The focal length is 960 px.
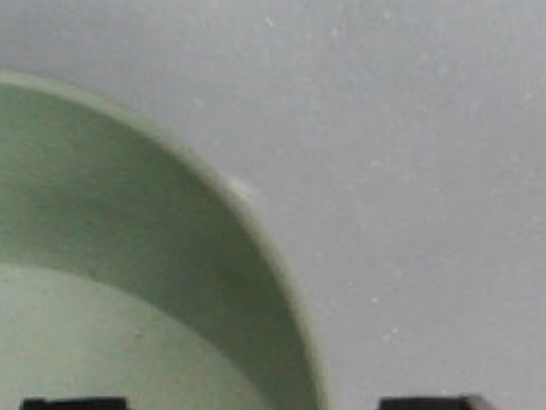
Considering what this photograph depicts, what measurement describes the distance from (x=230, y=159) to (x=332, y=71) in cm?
3.1

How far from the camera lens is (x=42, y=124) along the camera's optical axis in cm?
17.4

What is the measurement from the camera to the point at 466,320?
0.712 feet

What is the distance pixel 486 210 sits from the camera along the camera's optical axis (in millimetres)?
218

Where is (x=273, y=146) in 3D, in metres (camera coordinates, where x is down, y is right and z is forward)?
(-0.014, 0.000, 0.224)

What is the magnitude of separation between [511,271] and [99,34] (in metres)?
0.110

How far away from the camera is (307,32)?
22.4 centimetres

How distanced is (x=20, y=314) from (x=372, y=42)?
10.4cm

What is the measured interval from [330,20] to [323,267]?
0.057 meters

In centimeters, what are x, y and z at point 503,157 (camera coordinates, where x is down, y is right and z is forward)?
(-1.0, 5.1, 21.8)

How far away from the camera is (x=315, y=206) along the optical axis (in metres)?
0.222

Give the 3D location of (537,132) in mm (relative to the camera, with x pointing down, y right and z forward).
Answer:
(-16, 58, 218)

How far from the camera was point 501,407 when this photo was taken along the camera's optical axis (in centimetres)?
21.5

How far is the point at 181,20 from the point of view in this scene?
227 millimetres

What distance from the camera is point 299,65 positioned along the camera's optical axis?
0.224m

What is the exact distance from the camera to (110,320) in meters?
0.223

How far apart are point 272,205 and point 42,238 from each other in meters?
0.053
